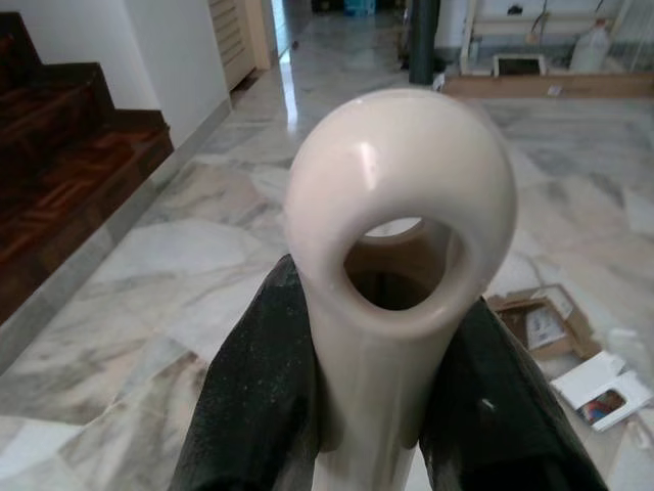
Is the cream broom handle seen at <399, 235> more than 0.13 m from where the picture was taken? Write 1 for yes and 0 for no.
0
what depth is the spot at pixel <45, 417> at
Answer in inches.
The camera is 34.5 in from the spot at pixel <45, 417>.
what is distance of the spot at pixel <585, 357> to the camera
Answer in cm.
It's roughly 86.4 cm from the lens.
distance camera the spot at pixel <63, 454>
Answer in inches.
Maybe 32.2 in.
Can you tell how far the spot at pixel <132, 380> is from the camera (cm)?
The depth is 93.1 cm.
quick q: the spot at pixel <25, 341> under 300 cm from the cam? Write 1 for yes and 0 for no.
1
